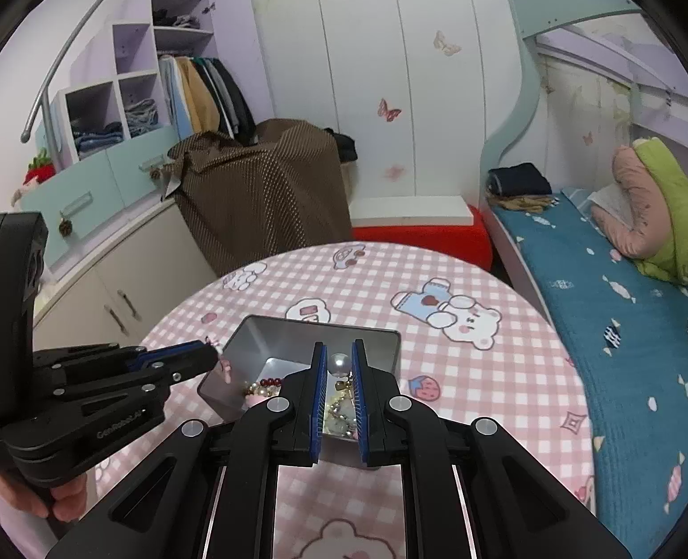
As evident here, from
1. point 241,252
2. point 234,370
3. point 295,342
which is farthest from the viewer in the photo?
point 241,252

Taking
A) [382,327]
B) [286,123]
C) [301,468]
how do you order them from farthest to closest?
1. [286,123]
2. [382,327]
3. [301,468]

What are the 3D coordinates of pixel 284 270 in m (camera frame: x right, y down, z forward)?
(-0.097, -0.015, 0.439)

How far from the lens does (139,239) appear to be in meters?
0.735

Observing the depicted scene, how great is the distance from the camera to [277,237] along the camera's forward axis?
2.892 feet

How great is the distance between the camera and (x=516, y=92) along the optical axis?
1.001m

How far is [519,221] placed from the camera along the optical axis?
104.7 cm

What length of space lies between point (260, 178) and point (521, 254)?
978 mm

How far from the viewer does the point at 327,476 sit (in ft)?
0.590

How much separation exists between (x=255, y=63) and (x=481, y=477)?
67.67 inches

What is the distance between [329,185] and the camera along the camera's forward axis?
3.550 feet

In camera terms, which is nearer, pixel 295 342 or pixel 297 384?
pixel 297 384

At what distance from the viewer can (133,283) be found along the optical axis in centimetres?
70.6

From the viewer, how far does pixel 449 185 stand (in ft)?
4.718

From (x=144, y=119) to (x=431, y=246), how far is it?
1451 mm

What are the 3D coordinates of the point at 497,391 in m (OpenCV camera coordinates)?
(0.145, 0.104, 0.214)

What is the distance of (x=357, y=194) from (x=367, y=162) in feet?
0.683

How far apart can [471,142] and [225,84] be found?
4.380 ft

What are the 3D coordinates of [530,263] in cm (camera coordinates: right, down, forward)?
(67.3, -6.2, 83.0)

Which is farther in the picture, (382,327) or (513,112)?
(513,112)

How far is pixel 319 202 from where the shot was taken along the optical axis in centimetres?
102.5

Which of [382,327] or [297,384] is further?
[382,327]

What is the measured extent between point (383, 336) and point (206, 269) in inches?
42.32
